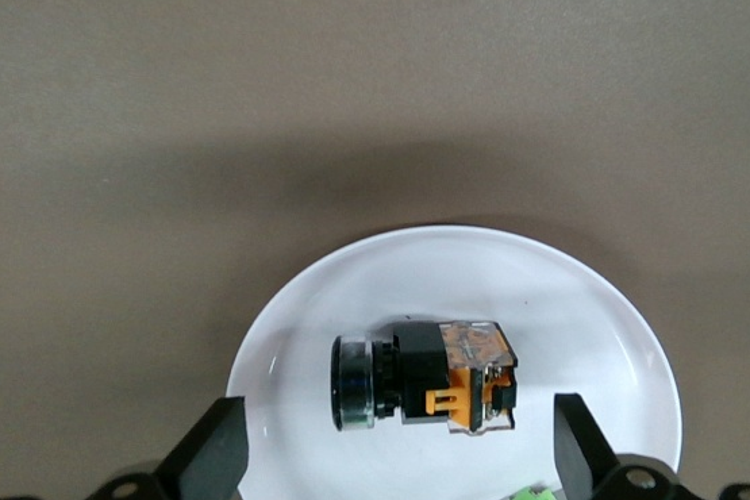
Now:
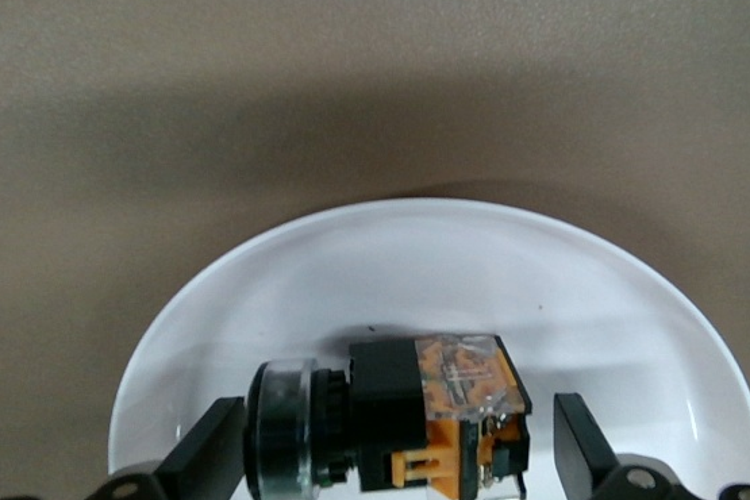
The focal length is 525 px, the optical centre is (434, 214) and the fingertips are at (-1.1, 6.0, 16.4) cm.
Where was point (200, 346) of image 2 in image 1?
[289, 329]
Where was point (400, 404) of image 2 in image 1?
[432, 359]
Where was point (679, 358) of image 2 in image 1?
[622, 339]
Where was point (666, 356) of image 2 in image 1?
[614, 339]
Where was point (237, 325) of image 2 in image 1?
[314, 314]
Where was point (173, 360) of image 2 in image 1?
[271, 337]
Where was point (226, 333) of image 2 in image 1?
[306, 320]
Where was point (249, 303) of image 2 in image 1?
[322, 300]
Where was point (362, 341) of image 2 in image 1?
[402, 325]
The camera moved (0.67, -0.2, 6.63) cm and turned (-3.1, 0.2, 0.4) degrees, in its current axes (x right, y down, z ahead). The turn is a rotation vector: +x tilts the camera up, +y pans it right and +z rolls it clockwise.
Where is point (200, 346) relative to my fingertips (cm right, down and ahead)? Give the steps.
Match in image 1: (289, 329)
Lens distortion: small
Without the rotation = (289, 329) rotated by (3.1, -0.2, -0.4) degrees = (289, 301)
Parallax in x = 289 - 200 = 89 px
Pixels from centre = 289 - 434 = -145 px
Depth = (focal length · move right - pixels from centre · move ahead) / parallax = (525 · 0.67 - (-145) · 6.63) / 89 = (351.75 - (-961.35)) / 89 = 1313.1 / 89 = 14.8 cm
Right of the camera = (x - centre x) · depth / focal length = (200 - 434) · 14.8 / 525 = -6.6 cm
Down from the camera = (y - centre y) · depth / focal length = (346 - 214) · 14.8 / 525 = 3.7 cm
Offset = (right, down, depth) - fingertips = (-6.6, 3.7, 14.8) - (-1.1, 6.0, 16.4) = (-5.5, -2.3, -1.6) cm
Between the fingers? no
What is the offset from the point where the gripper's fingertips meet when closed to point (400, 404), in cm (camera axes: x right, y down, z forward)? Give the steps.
Match in image 1: (432, 359)
Lens distortion: small
Without the rotation = (432, 359) rotated by (3.1, -0.2, -0.4) degrees = (431, 329)
Parallax in y = 329 - 404 = -75 px
Pixels from centre = 329 - 214 = 115 px
Depth = (focal length · move down - pixels from centre · move ahead) / parallax = (525 · (-0.2) - 115 · 6.63) / (-75) = (-105 - 762.45) / (-75) = -867.45 / (-75) = 11.6 cm
Right of the camera = (x - centre x) · depth / focal length = (400 - 434) · 11.6 / 525 = -0.8 cm
Down from the camera = (y - centre y) · depth / focal length = (404 - 214) · 11.6 / 525 = 4.2 cm
Offset = (right, down, depth) - fingertips = (-0.8, 4.2, 11.6) - (-1.1, 6.0, 16.4) = (0.3, -1.8, -4.8) cm
Between the fingers? no
